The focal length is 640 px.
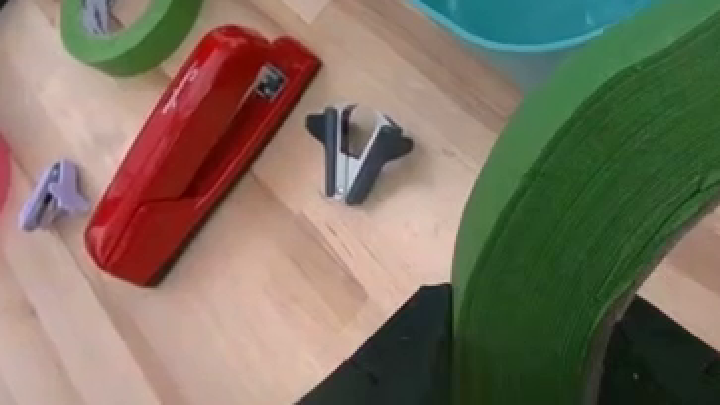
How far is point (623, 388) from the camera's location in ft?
0.245

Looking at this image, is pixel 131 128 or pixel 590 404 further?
pixel 131 128

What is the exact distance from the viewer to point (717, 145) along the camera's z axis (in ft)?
0.236

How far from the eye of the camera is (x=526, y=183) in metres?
0.077

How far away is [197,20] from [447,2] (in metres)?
0.205

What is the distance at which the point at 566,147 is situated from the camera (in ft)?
0.244

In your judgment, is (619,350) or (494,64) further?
(494,64)

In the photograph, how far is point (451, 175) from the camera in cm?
35.0

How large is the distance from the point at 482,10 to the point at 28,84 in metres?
0.397

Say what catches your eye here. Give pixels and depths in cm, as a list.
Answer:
- green tape roll (524, 328): 8.2 cm

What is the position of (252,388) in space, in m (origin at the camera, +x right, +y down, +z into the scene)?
(-0.059, 0.105, 0.378)

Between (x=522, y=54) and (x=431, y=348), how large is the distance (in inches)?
6.52

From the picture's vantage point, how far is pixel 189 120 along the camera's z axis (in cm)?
38.3

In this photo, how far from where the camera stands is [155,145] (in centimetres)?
38.9

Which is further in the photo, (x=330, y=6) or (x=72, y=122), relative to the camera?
(x=72, y=122)

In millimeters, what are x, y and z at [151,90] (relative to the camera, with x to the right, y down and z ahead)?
(-148, -82, 492)

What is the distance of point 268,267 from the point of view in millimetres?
395

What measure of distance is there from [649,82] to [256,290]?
0.343 metres
